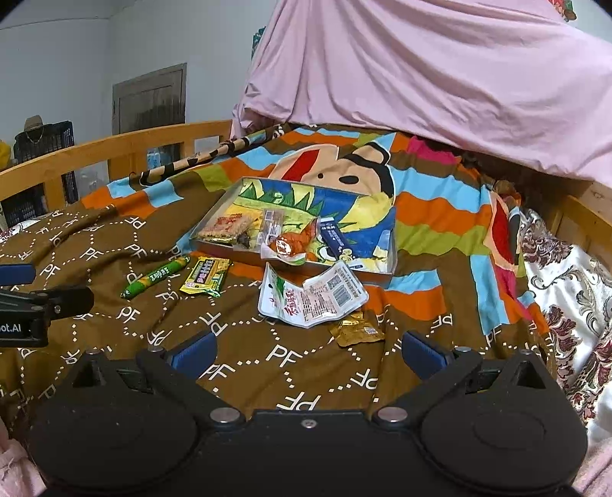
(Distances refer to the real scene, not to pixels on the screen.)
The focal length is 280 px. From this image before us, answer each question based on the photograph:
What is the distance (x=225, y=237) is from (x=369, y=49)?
2.618ft

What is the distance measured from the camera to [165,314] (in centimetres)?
31.0

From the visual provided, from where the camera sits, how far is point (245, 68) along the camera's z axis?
112.2 centimetres

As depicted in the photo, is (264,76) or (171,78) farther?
(171,78)

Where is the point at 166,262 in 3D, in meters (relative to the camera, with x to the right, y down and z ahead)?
(-0.223, -0.002, 0.409)

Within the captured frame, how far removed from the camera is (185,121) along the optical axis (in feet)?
4.571

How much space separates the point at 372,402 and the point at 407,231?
0.380m

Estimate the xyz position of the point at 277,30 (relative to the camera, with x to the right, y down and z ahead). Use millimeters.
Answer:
(-121, -894, 820)

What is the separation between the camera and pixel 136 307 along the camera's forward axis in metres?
0.319

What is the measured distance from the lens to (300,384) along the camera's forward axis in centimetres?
26.3

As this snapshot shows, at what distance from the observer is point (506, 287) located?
0.391 metres

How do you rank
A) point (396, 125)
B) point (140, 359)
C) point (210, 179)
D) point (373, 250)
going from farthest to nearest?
point (396, 125), point (210, 179), point (373, 250), point (140, 359)

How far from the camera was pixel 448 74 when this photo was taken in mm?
588

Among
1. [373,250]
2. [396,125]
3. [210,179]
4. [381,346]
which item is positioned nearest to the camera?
[381,346]

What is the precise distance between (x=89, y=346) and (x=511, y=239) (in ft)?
2.348

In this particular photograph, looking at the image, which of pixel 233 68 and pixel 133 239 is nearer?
pixel 133 239

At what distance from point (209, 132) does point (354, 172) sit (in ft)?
1.668

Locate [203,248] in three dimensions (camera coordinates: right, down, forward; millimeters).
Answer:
(-179, -27, 464)

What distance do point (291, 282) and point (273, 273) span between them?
1.61 inches

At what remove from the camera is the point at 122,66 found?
1.387 metres

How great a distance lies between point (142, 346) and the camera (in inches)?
10.28

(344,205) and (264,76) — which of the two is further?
(264,76)

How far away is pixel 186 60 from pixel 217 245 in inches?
57.77
